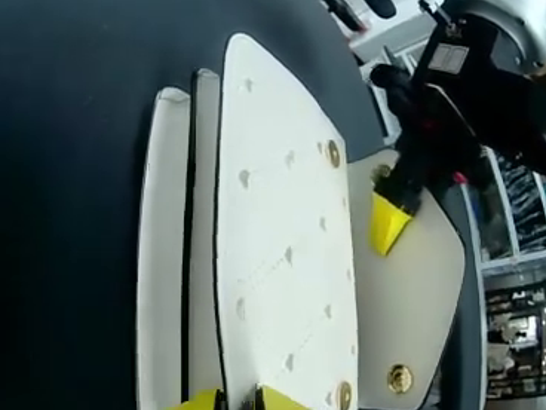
What is the distance between the camera and pixel x=325, y=272? Roughly is fine. Tell me briefly.
16cm or so.
Does pixel x=423, y=106 or pixel x=60, y=216 sit farther from the camera? Answer in a sentence.
Pixel x=423, y=106, it's more distant.
Are the camera and pixel x=2, y=118 more than 4.4cm apart? Return a boolean.
true
Are the camera and pixel x=393, y=36 more than 460cm apart? Return a boolean.
false
